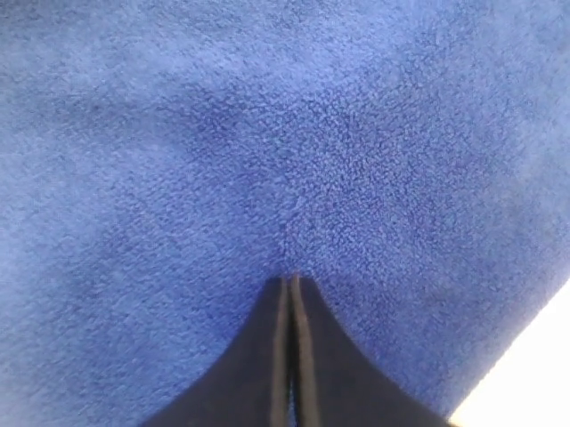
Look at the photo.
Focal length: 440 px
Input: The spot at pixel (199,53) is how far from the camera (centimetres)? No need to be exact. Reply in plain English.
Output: The z-distance from the camera to the spot at pixel (199,53) is 11 centimetres.
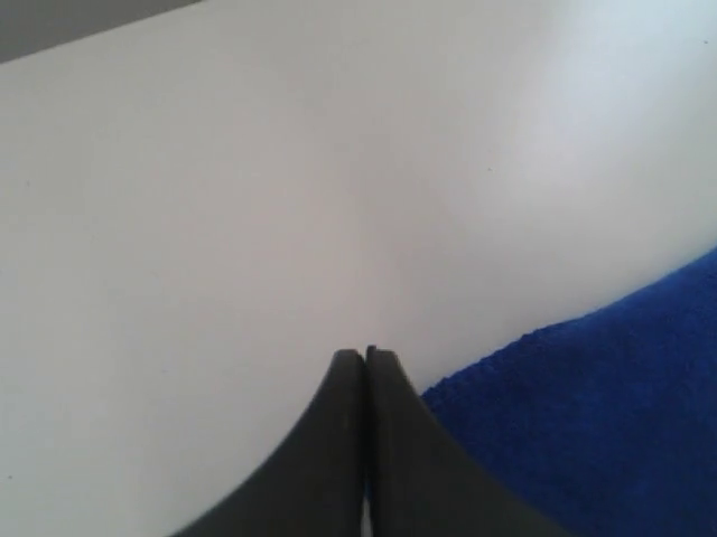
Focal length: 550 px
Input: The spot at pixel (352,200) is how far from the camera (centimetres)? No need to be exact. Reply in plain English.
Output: The z-distance from the camera to the spot at pixel (352,200) is 22 centimetres.
